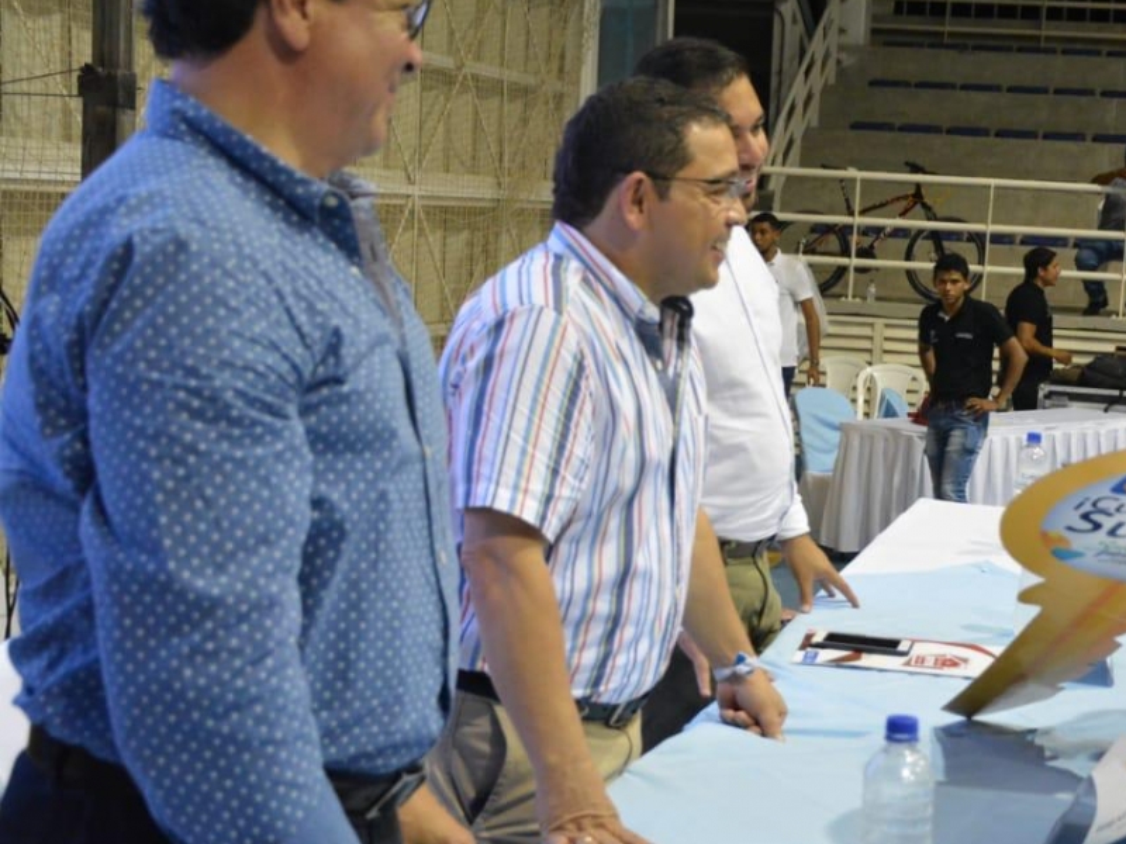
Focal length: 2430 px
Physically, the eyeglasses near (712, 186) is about 0.12m in length.
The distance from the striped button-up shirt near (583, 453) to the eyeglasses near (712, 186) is 0.38m.
